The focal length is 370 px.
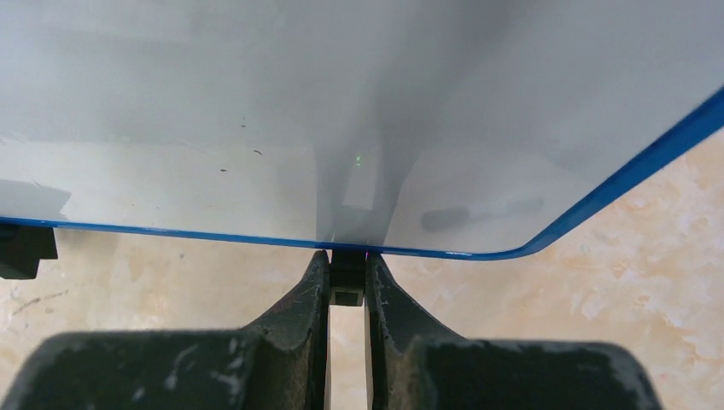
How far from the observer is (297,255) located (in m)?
0.193

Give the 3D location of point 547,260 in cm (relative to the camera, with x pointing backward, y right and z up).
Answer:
(-20.5, 10.4, -2.9)

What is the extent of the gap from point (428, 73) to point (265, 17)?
3.0 cm

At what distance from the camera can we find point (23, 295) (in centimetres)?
18.9

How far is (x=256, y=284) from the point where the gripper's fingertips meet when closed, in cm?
7.4

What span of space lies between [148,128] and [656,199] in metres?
0.239

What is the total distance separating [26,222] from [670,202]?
301 millimetres

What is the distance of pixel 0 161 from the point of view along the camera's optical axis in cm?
10.0

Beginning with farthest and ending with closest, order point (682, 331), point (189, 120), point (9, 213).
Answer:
point (682, 331)
point (9, 213)
point (189, 120)

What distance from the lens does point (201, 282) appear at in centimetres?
19.4

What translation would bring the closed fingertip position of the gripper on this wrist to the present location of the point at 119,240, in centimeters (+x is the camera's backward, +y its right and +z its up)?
(-3.5, -11.8, 0.4)

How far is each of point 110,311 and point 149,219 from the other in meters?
0.107

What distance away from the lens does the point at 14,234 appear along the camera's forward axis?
0.146 m

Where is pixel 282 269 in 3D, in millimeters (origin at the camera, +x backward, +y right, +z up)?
(-195, -42, -33)

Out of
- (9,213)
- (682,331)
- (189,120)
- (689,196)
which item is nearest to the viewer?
(189,120)

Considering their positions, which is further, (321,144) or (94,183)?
(94,183)

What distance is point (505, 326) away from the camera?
217 mm

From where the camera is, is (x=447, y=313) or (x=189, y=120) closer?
(x=189, y=120)

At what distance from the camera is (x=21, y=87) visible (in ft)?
0.252

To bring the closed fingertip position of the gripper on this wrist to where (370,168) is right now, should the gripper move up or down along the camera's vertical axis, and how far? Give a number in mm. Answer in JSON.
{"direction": "up", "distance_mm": 30}

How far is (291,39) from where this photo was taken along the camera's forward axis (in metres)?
0.064

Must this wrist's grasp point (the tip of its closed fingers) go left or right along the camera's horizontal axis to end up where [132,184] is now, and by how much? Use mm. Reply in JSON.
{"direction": "left", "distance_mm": 63}

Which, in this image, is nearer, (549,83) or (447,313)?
(549,83)

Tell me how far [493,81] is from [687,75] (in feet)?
0.112

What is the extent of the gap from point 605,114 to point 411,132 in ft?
0.129

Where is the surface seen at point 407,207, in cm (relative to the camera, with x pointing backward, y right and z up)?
(-10.9, 1.3, 0.0)

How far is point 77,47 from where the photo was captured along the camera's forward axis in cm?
6.7
